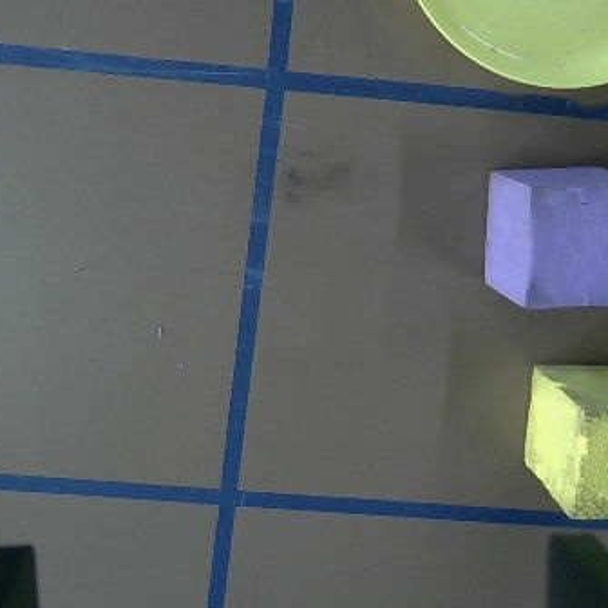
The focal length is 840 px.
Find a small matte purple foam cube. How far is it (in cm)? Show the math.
Position in the image: (567, 232)
Edges: (568, 169), (568, 306)
Size in the image = 306 − 169 = 137 px
Real size ≈ 6.8 cm
Depth = focal length × real size / size in the image = 840 × 6.8 / 137 = 41.7 cm
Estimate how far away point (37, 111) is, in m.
0.429
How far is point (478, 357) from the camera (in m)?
0.470
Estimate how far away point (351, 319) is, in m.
0.462
